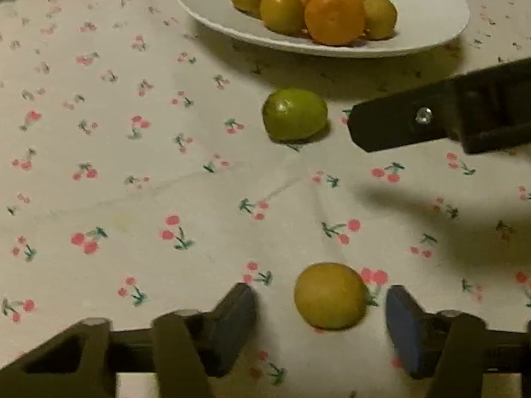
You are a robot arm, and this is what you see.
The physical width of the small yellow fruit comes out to 1.1 inches.
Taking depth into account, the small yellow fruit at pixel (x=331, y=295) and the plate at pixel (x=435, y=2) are 9.9 inches apart.
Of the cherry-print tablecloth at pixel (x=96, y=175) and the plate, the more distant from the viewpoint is the plate.
